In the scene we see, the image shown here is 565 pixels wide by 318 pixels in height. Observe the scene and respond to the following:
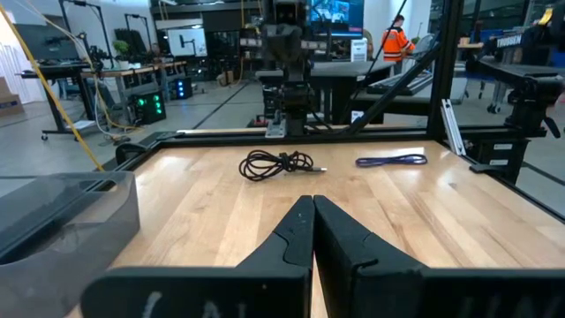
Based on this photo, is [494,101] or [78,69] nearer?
[78,69]

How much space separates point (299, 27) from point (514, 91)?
24.17 inches

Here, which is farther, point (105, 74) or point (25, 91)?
point (25, 91)

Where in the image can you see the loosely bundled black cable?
[278,163]

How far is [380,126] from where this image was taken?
816mm

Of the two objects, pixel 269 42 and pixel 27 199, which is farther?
pixel 269 42

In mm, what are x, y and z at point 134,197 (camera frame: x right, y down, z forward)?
(-211, 50, 400)

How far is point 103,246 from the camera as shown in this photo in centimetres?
32.6

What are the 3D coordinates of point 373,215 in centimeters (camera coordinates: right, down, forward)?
(13.4, 8.0, 42.9)

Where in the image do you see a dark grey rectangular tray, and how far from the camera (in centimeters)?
(62, 212), 41.1 centimeters

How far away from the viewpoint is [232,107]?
17.466 feet

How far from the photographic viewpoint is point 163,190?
0.532 m

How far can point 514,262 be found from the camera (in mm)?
324

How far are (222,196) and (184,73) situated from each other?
6.295 meters

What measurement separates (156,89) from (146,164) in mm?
4746

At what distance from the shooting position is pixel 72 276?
27.5 centimetres

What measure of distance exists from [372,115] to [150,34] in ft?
19.582

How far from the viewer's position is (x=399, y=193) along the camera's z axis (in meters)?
0.484

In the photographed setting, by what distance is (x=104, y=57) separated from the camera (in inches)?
166.26

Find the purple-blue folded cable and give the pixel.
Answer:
[391,160]
